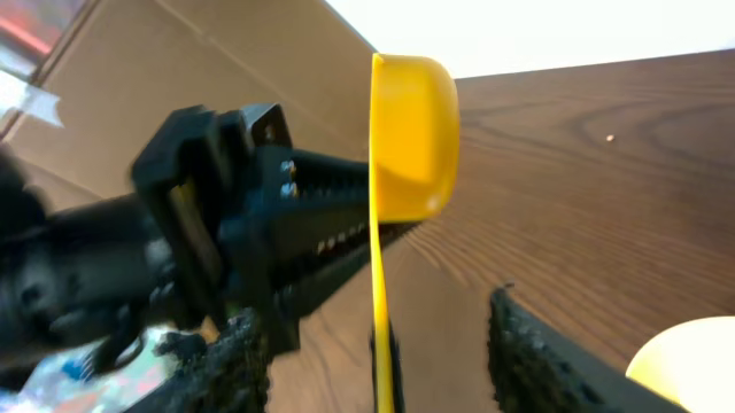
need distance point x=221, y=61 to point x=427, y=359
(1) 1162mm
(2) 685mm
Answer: 2
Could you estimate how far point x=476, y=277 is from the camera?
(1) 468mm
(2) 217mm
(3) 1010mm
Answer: 1
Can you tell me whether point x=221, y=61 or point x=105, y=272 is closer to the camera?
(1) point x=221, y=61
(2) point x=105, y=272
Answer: 2
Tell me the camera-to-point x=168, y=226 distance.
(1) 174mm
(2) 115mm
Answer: 2
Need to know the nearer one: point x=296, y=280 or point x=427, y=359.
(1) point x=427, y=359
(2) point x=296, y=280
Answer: 2
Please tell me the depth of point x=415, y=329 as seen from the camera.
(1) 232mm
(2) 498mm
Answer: 2
